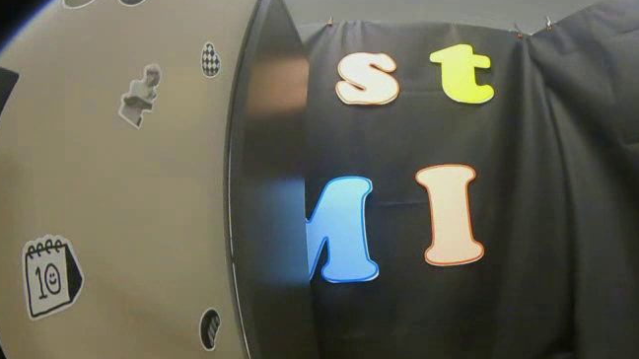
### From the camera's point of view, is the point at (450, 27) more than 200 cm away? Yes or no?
No.

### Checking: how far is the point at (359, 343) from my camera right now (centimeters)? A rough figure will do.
~76 cm.

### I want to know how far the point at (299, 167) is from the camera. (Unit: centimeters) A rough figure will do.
~67 cm.

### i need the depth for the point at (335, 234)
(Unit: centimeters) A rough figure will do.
~84 cm.

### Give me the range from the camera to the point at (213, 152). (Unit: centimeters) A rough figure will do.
~34 cm.

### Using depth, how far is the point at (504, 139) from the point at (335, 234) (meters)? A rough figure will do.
~0.59 m.

